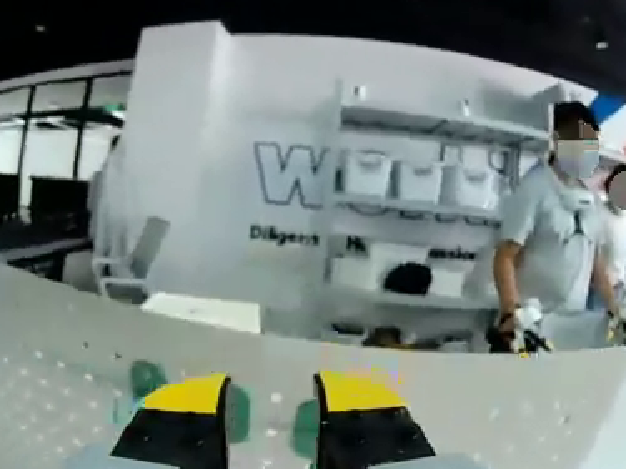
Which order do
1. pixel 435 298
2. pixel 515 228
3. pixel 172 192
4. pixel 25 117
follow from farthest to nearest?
pixel 25 117, pixel 172 192, pixel 435 298, pixel 515 228

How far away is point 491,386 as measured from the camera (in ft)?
0.563

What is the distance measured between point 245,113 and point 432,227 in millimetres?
1682

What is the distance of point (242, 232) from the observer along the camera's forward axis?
2.700m

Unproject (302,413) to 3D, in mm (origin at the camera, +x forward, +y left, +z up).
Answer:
(180, 4, -101)

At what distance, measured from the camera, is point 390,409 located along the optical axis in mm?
85

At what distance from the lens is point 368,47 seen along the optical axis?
2.496 m

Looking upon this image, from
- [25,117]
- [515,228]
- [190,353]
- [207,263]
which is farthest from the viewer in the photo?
[25,117]

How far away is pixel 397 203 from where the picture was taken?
2.003 m

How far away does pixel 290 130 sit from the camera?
8.553 ft

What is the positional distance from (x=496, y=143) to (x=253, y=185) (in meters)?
1.950

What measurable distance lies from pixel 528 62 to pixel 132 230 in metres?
3.554

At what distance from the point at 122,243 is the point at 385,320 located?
208.5 cm

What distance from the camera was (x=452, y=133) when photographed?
2.343m

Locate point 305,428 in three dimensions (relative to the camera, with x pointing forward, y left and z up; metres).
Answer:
(0.181, 0.001, -0.111)

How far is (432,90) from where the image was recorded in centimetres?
249.1

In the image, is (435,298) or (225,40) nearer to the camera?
(435,298)

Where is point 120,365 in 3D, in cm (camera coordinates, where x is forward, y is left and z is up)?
(18.8, 11.8, -8.5)

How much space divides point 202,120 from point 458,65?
2.076 m

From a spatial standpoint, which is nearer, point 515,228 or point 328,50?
point 515,228

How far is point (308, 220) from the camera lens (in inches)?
104.60

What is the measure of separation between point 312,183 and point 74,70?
10.436ft

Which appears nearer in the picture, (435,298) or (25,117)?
(435,298)
